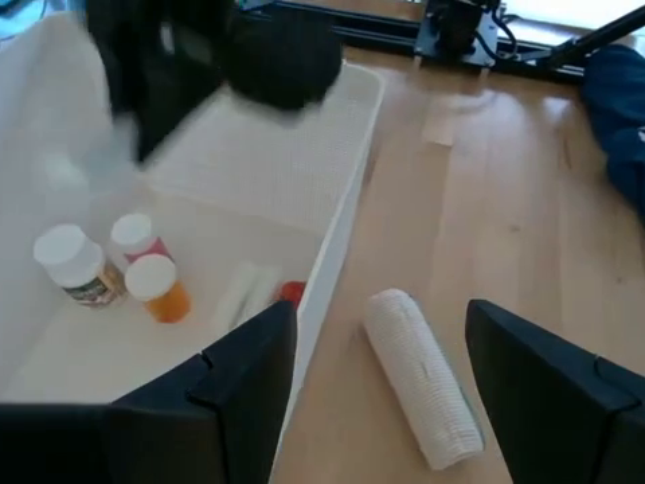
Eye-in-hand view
Prompt: 2 centimeters of clearance, enough for the white round cap at (151,274)?
Response: no

